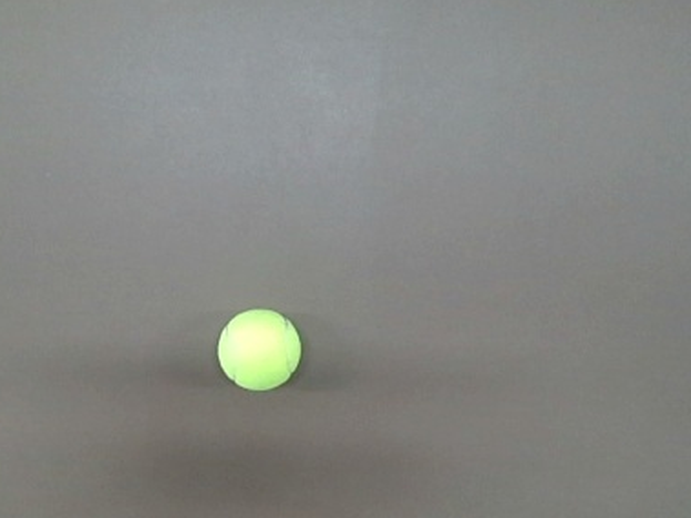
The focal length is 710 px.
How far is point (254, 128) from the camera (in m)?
0.56
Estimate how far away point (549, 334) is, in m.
0.58
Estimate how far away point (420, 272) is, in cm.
57.6
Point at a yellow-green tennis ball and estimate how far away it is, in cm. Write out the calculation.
Position in the image: (259, 349)
Opposite edges: (217, 349), (299, 349)
Apparent span = 299 - 217 = 82 px
Real span ≈ 6.4 cm
Distance from the camera = focal length × real span / apparent span = 710 × 6.4 / 82 = 55.4 cm
